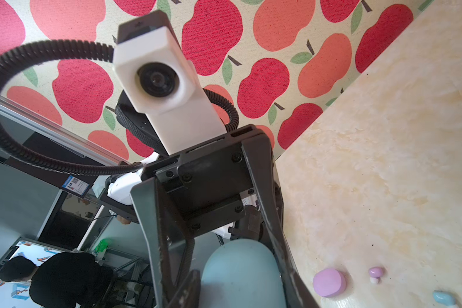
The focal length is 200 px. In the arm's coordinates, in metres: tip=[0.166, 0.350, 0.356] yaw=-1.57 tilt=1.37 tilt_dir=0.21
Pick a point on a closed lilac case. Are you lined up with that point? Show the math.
Closed lilac case: pixel (329, 282)
Spot straight below the gripper: (241, 282)
Error right in the image ≈ -0.097 m (measured in the arm's xy plane; from this camera angle, the point appears right of the landing spot)
Error up in the image ≈ 0.102 m
Image right, in the arm's axes = (cos(yaw), sin(yaw)) = (cos(-1.57), sin(-1.57)) = (0.001, -1.000)
Image up, in the arm's axes = (-sin(yaw), cos(yaw)) = (1.000, 0.001)
Move = error right × image right + error up × image up = -0.097 × (0.001, -1.000) + 0.102 × (1.000, 0.001) = (0.102, 0.097) m
Goal = tip + move = (0.166, 0.350) + (0.102, 0.097) = (0.268, 0.447) m
Length of the move = √(0.102² + 0.097²) = 0.141 m
Lined up (within 0.02 m)? 0.141 ≥ 0.02, so no
